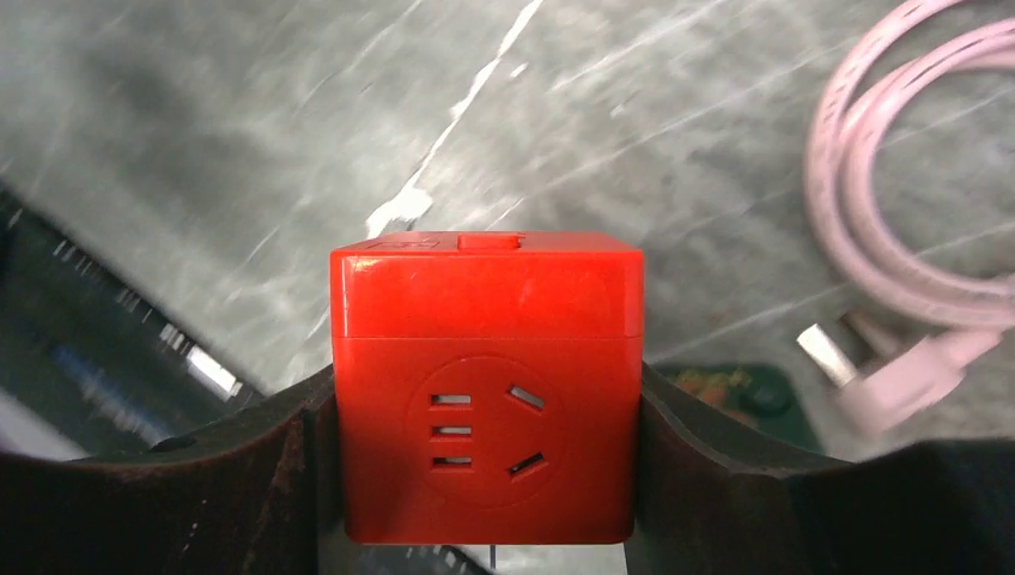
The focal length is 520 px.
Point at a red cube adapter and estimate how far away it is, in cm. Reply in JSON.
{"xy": [487, 320], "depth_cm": 9.4}
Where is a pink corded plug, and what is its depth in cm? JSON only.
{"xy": [915, 374], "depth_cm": 15.2}
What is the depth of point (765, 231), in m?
0.18
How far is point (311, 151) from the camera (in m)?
0.20
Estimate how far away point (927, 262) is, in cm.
17.0
